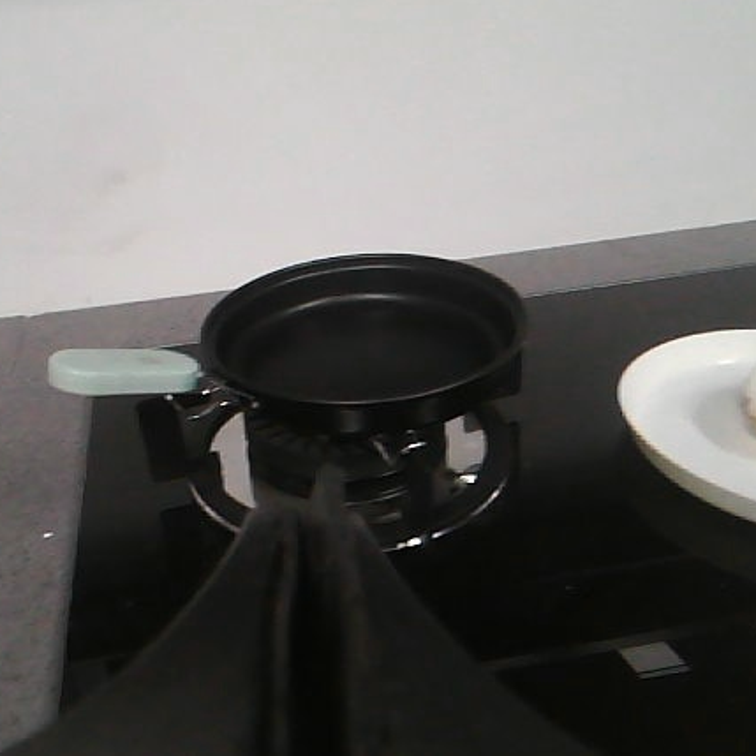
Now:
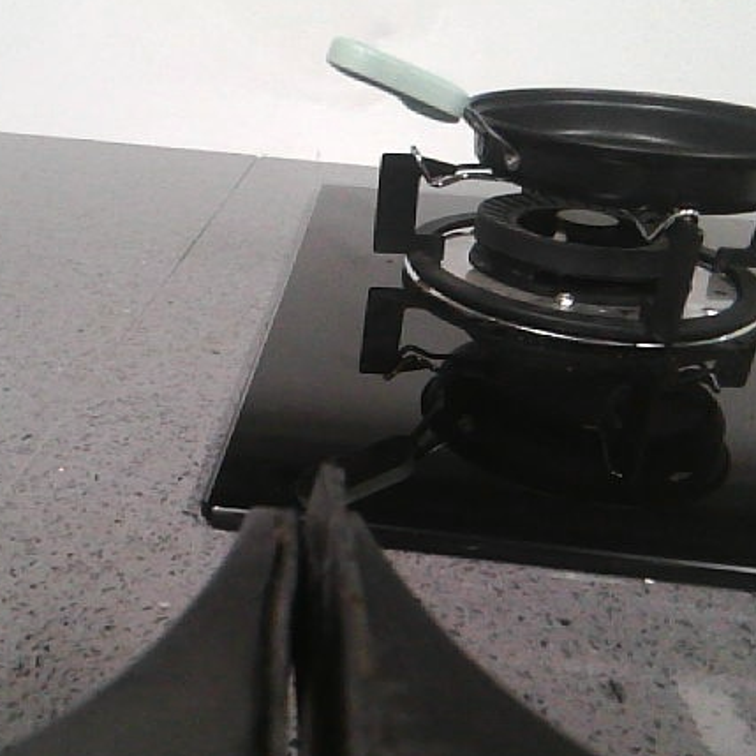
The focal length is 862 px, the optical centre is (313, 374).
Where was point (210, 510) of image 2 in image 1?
out of view
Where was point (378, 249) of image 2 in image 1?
[157, 480]
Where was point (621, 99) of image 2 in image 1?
[352, 262]
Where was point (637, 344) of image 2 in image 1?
[403, 542]
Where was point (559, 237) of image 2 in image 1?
[320, 442]
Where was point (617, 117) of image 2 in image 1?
[352, 279]
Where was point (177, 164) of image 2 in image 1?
out of view
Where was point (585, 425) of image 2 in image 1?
hidden
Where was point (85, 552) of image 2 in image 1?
out of view
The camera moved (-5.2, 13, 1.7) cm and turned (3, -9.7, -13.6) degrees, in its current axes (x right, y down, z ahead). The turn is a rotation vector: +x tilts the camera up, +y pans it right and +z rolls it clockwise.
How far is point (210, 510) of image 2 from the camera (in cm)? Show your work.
Same point in image 1: out of view, so can't triangulate
Estimated depth ≈ 25.6 cm
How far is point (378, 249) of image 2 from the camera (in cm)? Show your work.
Same point in image 1: (157, 480)
Lens distortion: small
Without the rotation = (157, 480) rotated by (-3, 9.7, 13.6) degrees = (277, 501)
Shift in y = 501 - 249 = 252 px
Pixels from centre = 501 - 374 = 127 px
Depth = (focal length × move down - pixels from centre × move ahead) / shift = (862 × 13 - 127 × 1.7) / 252 = (11206 - 215.9) / 252 = 10990.1 / 252 = 43.6 cm
